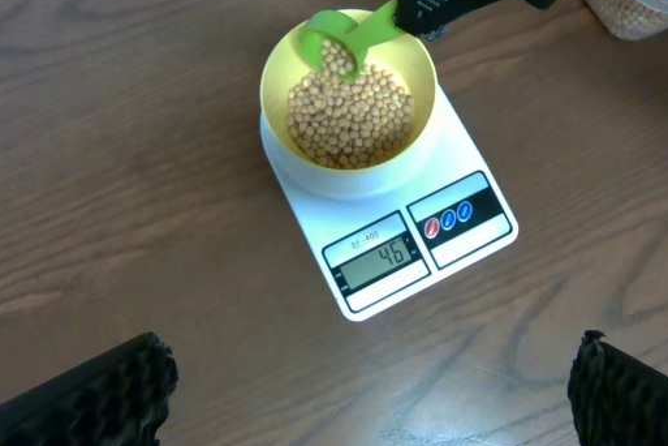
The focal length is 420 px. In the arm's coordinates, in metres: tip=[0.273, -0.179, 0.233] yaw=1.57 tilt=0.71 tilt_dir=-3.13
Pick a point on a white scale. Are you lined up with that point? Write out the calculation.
White scale: at (400, 239)
Where the gripper would land if it went straight down: (375, 338)
Offset right in the picture ≈ 0.019 m
Offset up in the picture ≈ 0.074 m
Picture right, in the arm's axes = (cos(yaw), sin(yaw)) = (cos(1.57), sin(1.57)) = (0.001, 1.000)
Picture up, in the arm's axes = (-sin(yaw), cos(yaw)) = (-1.000, 0.001)
Move = offset right × picture right + offset up × picture up = 0.019 × (0.001, 1.000) + 0.074 × (-1.000, 0.001) = (-0.074, 0.019) m
Target = tip + move = (0.273, -0.179) + (-0.074, 0.019) = (0.199, -0.160) m
Length of the move = √((-0.074)² + 0.019²) = 0.076 m
Lined up (within 0.02 m)? 0.076 ≥ 0.02, so no
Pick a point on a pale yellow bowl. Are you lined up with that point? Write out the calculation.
Pale yellow bowl: at (400, 54)
Where the gripper would land if it went straight down: (375, 338)
Offset right in the picture ≈ 0.017 m
Offset up in the picture ≈ 0.201 m
Picture right, in the arm's axes = (cos(yaw), sin(yaw)) = (cos(1.57), sin(1.57)) = (0.001, 1.000)
Picture up, in the arm's axes = (-sin(yaw), cos(yaw)) = (-1.000, 0.001)
Move = offset right × picture right + offset up × picture up = 0.017 × (0.001, 1.000) + 0.201 × (-1.000, 0.001) = (-0.201, 0.017) m
Target = tip + move = (0.273, -0.179) + (-0.201, 0.017) = (0.072, -0.162) m
Length of the move = √((-0.201)² + 0.017²) = 0.202 m
Lined up (within 0.02 m)? 0.202 ≥ 0.02, so no
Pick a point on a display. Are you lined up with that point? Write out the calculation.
Display: at (376, 262)
Where the gripper would land if it went straight down: (375, 338)
Offset right in the picture ≈ 0.001 m
Offset up in the picture ≈ 0.056 m
Picture right, in the arm's axes = (cos(yaw), sin(yaw)) = (cos(1.57), sin(1.57)) = (0.001, 1.000)
Picture up, in the arm's axes = (-sin(yaw), cos(yaw)) = (-1.000, 0.001)
Move = offset right × picture right + offset up × picture up = 0.001 × (0.001, 1.000) + 0.056 × (-1.000, 0.001) = (-0.056, 0.001) m
Target = tip + move = (0.273, -0.179) + (-0.056, 0.001) = (0.217, -0.178) m
Length of the move = √((-0.056)² + 0.001²) = 0.056 m
Lined up (within 0.02 m)? 0.056 ≥ 0.02, so no
